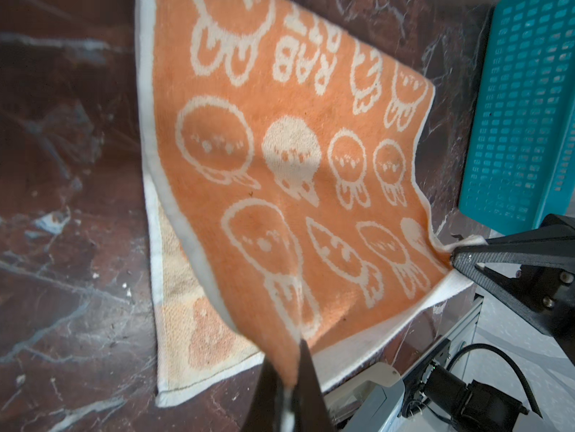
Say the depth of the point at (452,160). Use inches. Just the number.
14.3
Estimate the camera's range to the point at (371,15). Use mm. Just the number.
207
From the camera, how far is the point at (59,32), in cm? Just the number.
10.7
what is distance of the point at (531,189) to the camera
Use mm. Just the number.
313
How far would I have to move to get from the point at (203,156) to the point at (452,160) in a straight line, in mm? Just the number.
376
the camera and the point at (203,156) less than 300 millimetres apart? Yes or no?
Yes
